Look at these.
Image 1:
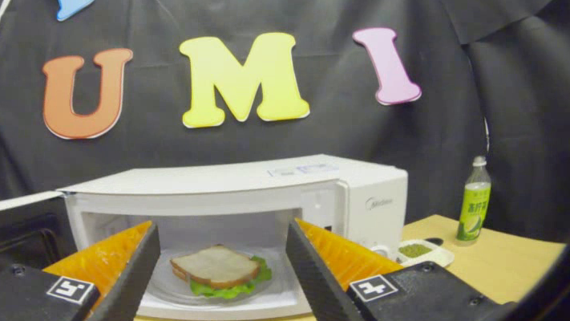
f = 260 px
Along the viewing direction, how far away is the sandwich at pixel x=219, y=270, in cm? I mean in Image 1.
It's about 37.4 centimetres away.
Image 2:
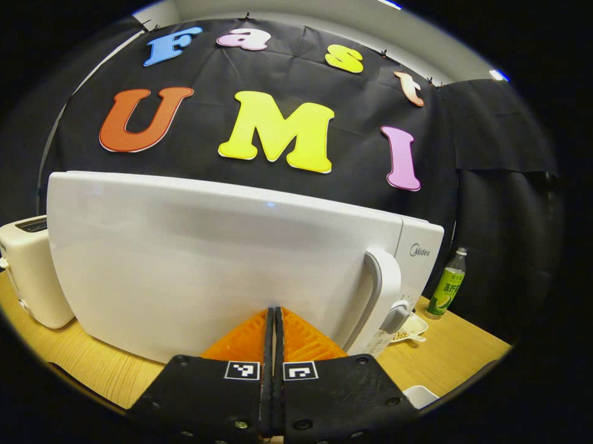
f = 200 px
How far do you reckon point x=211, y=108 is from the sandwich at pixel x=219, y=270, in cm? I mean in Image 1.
It comes to 48.5 centimetres.
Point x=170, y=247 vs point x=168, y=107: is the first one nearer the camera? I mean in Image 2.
Yes.
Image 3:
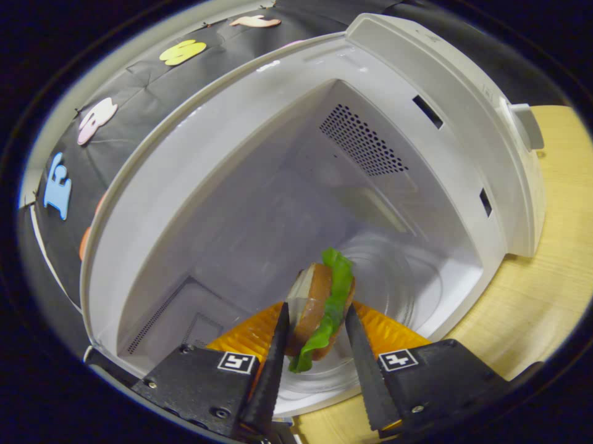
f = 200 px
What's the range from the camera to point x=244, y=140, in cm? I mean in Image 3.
The depth is 7.3 centimetres.
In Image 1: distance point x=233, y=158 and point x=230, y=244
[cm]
Close to 28.1 centimetres.
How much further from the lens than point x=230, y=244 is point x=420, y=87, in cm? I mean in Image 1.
Estimated 26.9 centimetres.
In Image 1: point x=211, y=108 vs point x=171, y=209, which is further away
Point x=211, y=108 is more distant.
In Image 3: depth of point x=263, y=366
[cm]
Depth: 6.0 centimetres.
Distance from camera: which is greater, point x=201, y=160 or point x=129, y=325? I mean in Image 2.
Point x=201, y=160 is deeper.
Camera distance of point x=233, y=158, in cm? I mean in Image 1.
I'd estimate 69.3 centimetres.
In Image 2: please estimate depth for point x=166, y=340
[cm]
That's 10.8 centimetres.
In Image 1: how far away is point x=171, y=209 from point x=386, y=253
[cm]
Roughly 27.5 centimetres.
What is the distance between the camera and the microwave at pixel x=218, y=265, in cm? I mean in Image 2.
That's 10.9 centimetres.
